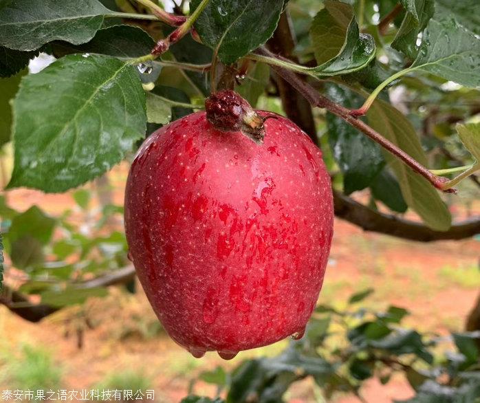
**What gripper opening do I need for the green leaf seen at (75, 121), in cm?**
6 cm

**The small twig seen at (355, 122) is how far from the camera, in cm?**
31 cm

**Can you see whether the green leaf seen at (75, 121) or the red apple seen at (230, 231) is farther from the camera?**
the red apple

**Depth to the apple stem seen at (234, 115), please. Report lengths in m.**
0.30 m

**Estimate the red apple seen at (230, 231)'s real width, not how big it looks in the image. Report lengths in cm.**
8 cm

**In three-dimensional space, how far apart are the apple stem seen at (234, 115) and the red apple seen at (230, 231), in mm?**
44 mm

